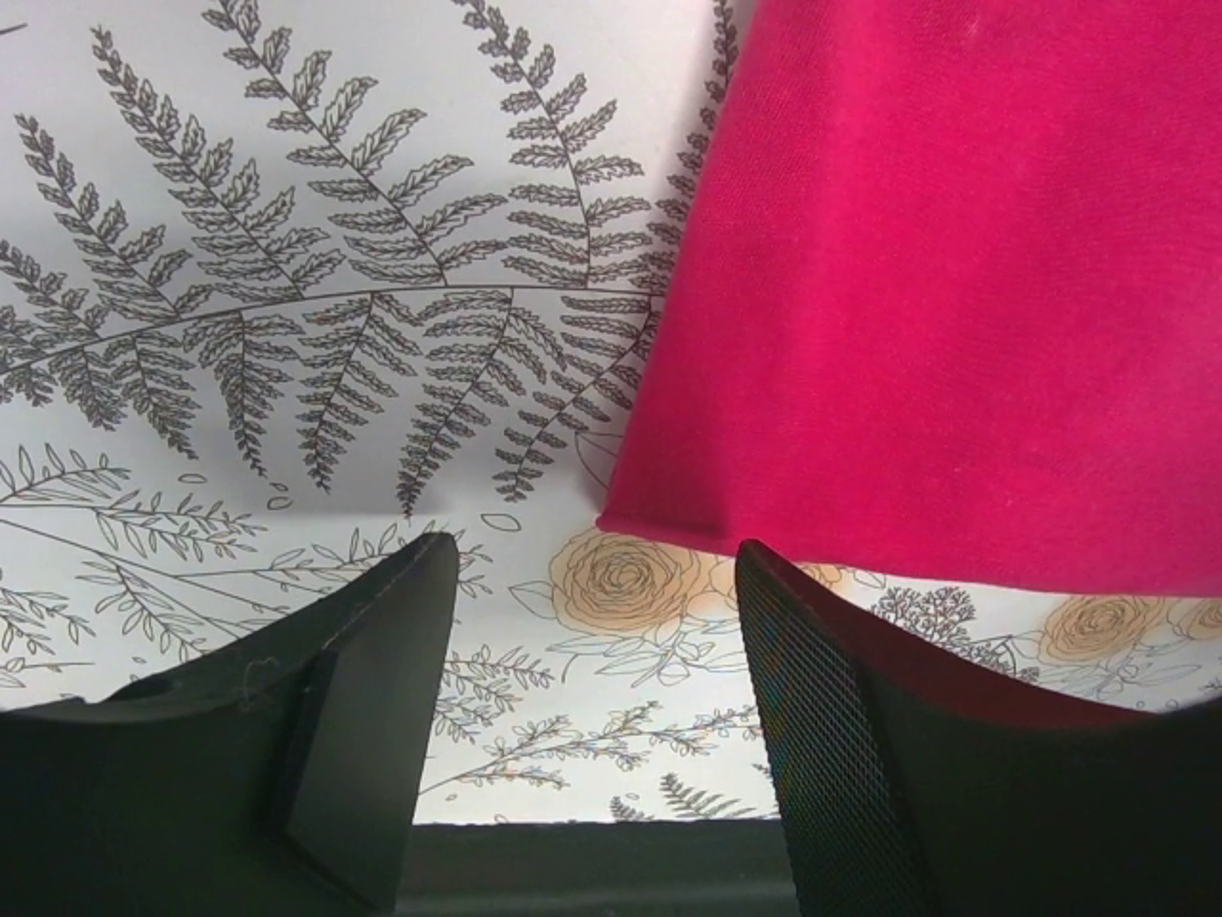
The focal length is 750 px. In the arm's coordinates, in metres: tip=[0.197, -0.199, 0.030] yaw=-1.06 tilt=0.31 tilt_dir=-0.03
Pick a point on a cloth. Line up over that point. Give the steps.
Cloth: pixel (936, 362)
Where the gripper would land: (576, 501)
Offset right in the image ≈ 0.069 m
Offset up in the image ≈ 0.035 m
Image right, in the arm's axes = (cos(yaw), sin(yaw)) = (cos(-1.06), sin(-1.06)) = (0.489, -0.872)
Image up, in the arm's axes = (-sin(yaw), cos(yaw)) = (0.872, 0.489)
Move = offset right × image right + offset up × image up = 0.069 × (0.489, -0.872) + 0.035 × (0.872, 0.489) = (0.064, -0.043) m
Goal = tip + move = (0.197, -0.199) + (0.064, -0.043) = (0.261, -0.242) m
Length of the move = √(0.064² + (-0.043)²) = 0.077 m
Lined up to begin with (within 0.02 m)? 0.077 ≥ 0.02, so no
